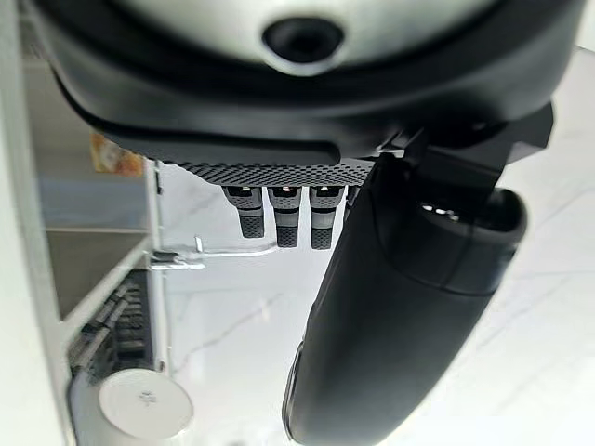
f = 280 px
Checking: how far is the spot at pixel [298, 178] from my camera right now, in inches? 4.2
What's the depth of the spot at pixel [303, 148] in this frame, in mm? 64
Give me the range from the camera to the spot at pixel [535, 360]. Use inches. 32.4
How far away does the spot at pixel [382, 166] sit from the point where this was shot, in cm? 6.1
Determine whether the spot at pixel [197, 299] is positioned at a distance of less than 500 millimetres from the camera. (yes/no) No
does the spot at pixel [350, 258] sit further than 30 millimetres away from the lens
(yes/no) Yes
